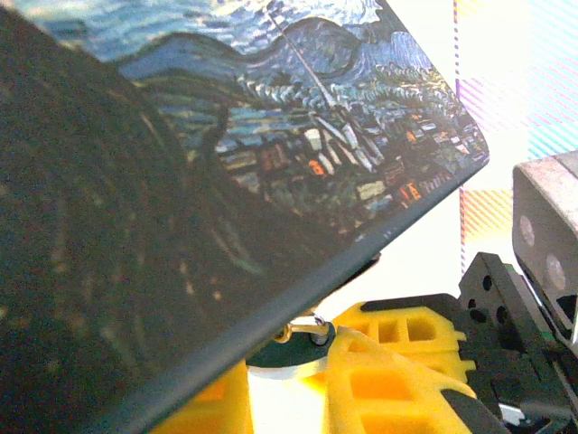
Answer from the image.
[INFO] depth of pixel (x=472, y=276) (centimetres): 15.7
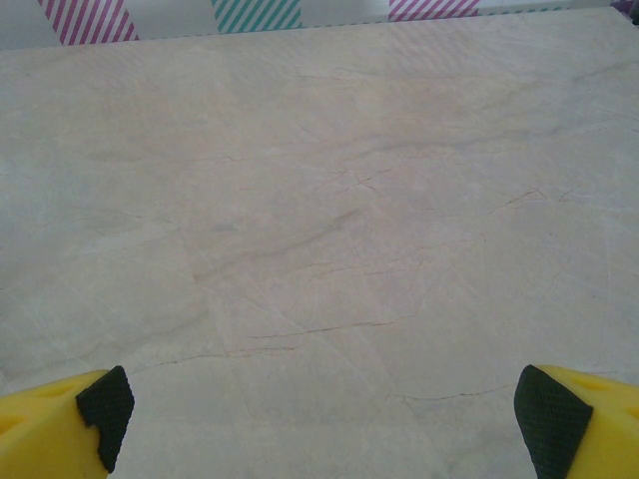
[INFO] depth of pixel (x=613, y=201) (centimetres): 21.0
